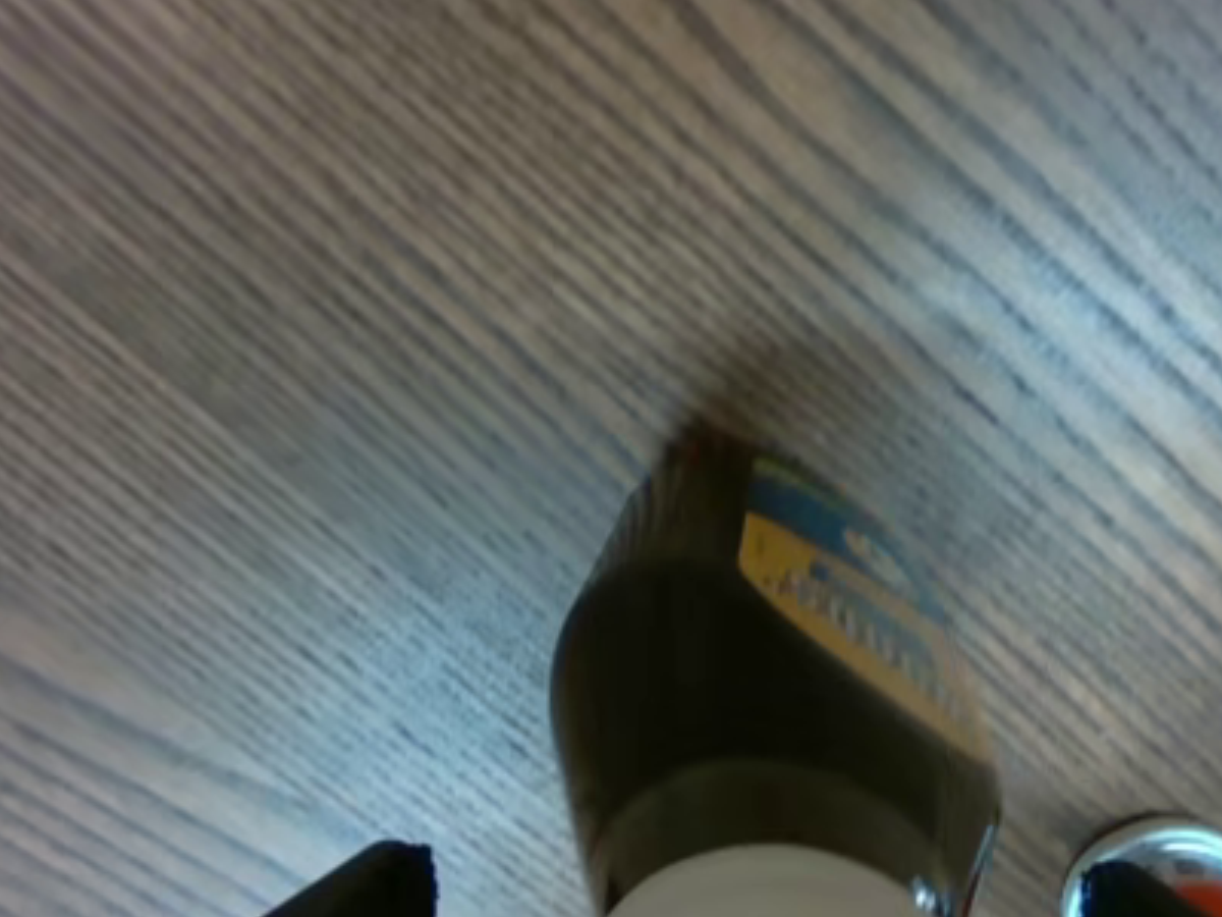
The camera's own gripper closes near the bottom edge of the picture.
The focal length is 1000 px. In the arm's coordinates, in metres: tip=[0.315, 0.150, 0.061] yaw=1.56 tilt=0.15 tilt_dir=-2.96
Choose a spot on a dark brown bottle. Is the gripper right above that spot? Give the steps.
Dark brown bottle: at (765, 713)
Where the gripper would land: (760, 622)
Gap right in the image ≈ 0.002 m
Gap up in the image ≈ 0.023 m (measured in the arm's xy plane; from this camera angle, the point appears below the landing spot)
Image right, in the arm's axes = (cos(yaw), sin(yaw)) = (cos(1.56), sin(1.56)) = (0.011, 1.000)
Image up, in the arm's axes = (-sin(yaw), cos(yaw)) = (-1.000, 0.011)
Move = gap right · image right + gap up · image up = 0.002 · (0.011, 1.000) + 0.023 · (-1.000, 0.011) = (-0.023, 0.002) m
New position = tip + move = (0.315, 0.150) + (-0.023, 0.002) = (0.292, 0.152) m
Distance to move = √((-0.023)² + 0.002²) = 0.023 m
Lined up (within 0.02 m)? 0.023 ≥ 0.02, so no
